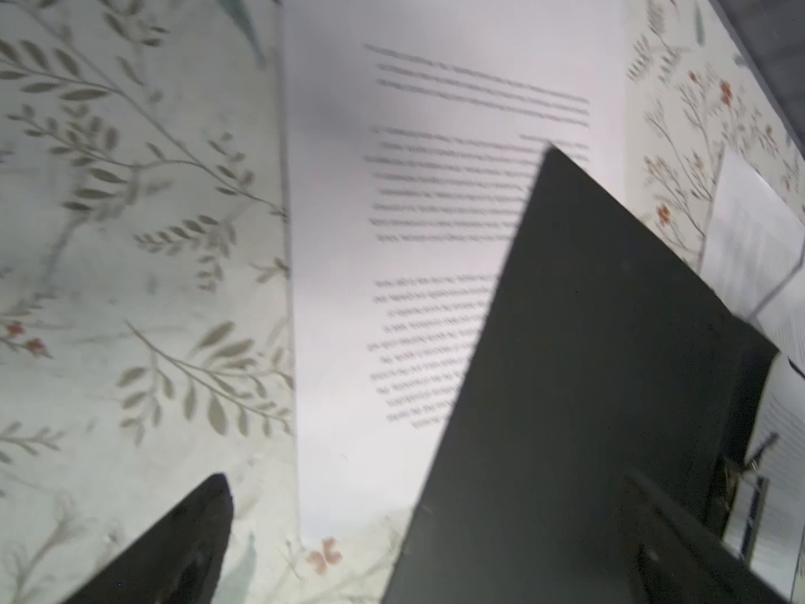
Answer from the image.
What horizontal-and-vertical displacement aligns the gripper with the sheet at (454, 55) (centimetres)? 1.8 to the right, then 9.2 up
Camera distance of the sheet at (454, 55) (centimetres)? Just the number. 18.9
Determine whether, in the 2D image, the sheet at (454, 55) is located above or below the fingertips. above
